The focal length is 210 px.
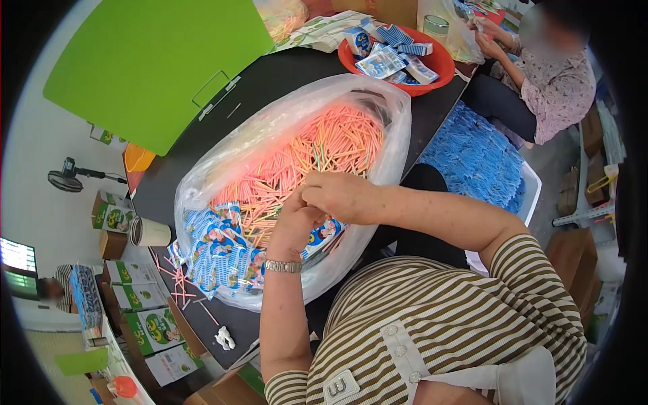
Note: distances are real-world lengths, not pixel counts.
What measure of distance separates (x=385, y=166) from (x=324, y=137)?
0.637 ft

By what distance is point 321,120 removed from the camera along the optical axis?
0.447 meters

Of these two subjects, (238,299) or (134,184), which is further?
(134,184)

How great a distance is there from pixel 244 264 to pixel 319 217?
0.641 ft

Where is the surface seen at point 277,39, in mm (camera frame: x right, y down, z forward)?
(-144, -641, 579)

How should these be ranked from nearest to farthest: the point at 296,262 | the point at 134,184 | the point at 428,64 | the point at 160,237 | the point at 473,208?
the point at 473,208, the point at 296,262, the point at 428,64, the point at 160,237, the point at 134,184

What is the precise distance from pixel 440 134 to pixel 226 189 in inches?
25.87

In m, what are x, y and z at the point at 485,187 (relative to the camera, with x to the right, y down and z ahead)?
(0.542, -0.068, 0.493)

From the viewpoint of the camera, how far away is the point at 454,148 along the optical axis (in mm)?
536

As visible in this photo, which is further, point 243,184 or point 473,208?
point 243,184

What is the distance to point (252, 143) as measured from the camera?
14.83 inches

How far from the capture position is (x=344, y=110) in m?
0.442

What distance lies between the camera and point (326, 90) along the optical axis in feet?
1.090

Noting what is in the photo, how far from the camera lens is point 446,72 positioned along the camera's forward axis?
33.8 centimetres

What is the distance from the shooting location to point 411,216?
250 mm

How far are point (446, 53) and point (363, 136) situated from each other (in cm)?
33.6

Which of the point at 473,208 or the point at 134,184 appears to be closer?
the point at 473,208

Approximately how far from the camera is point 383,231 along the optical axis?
67.9 centimetres

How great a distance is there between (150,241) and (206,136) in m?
0.370

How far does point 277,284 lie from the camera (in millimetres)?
290

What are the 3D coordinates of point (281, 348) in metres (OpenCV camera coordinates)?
(-0.051, 0.206, 0.254)

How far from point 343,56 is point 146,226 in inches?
27.05

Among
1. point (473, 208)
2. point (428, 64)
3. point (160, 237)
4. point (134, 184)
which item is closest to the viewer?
point (473, 208)
